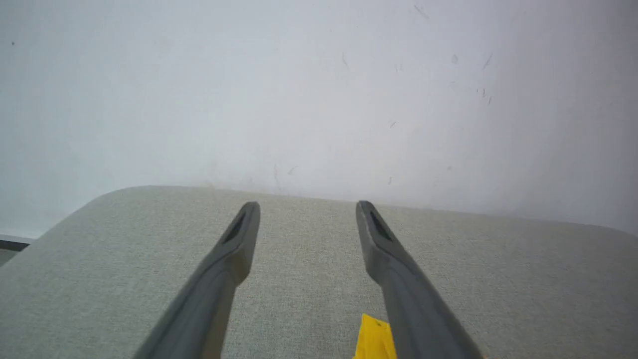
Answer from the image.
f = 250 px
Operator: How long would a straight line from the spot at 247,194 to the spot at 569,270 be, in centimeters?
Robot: ~50.5 centimeters
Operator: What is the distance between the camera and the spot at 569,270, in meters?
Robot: ~0.322 meters
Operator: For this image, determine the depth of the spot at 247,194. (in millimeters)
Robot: ~455 millimeters
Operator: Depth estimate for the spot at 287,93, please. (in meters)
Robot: ~0.491 meters
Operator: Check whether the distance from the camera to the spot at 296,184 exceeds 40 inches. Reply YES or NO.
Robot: NO
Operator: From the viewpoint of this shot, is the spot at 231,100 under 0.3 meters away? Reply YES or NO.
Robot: NO
